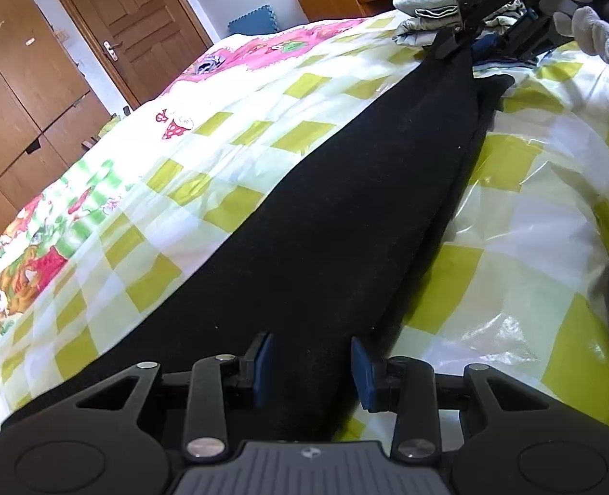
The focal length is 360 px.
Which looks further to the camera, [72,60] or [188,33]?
[188,33]

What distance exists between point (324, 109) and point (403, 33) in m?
0.165

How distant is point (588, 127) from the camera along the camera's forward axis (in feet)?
0.691

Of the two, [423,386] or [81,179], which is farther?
[81,179]

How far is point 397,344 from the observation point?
0.534ft

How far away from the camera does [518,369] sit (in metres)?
0.131

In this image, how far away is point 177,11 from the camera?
2368 millimetres

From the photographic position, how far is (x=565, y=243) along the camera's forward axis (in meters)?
0.159

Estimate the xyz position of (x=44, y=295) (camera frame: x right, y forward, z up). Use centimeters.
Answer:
(-40.7, 45.1, -7.1)

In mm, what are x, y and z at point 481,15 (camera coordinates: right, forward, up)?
(147, 228, 196)

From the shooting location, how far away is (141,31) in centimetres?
224.5

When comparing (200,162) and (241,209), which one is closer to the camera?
(241,209)

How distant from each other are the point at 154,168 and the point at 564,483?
0.622m

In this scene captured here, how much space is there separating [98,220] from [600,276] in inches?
24.87

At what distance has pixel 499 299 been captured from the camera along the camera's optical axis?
0.157 metres

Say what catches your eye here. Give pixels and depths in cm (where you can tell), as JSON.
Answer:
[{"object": "pants", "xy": [355, 192]}, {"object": "checked bedspread", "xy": [548, 222], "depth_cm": 17.2}]

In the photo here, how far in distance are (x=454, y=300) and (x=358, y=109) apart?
28.2cm

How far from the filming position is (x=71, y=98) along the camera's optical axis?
1.693m
